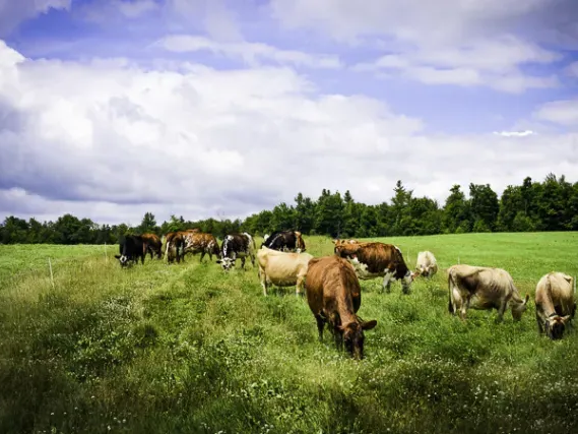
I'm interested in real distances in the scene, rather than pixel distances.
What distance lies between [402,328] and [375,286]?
788 centimetres

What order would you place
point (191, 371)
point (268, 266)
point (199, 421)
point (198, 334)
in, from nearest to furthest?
1. point (199, 421)
2. point (191, 371)
3. point (198, 334)
4. point (268, 266)

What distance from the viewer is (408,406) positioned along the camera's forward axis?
20.6 ft

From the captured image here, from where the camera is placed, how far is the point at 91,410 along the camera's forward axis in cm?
672

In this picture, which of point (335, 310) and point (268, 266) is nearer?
point (335, 310)

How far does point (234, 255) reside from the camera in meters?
25.8

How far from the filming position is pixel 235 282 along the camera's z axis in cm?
1929

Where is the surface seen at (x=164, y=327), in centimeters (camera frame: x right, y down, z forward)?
(-319, 283, 1165)

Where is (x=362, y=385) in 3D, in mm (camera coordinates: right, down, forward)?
(1119, 2580, 6888)

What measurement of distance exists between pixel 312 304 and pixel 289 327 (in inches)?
50.9

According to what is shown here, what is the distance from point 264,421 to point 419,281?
17298mm

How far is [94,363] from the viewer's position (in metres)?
9.10

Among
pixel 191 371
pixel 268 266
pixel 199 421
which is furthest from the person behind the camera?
pixel 268 266

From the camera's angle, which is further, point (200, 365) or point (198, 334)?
point (198, 334)

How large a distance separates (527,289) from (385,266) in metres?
8.37

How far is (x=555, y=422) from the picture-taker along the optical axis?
5.71 m

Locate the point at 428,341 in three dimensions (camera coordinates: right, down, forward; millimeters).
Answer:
(3254, 2901, 10489)

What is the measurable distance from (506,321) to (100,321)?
11312 mm

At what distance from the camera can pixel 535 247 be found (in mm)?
51710

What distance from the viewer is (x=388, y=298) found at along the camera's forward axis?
16325 mm

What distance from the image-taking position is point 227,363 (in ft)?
27.2

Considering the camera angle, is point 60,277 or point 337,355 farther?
point 60,277

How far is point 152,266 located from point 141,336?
52.5 ft
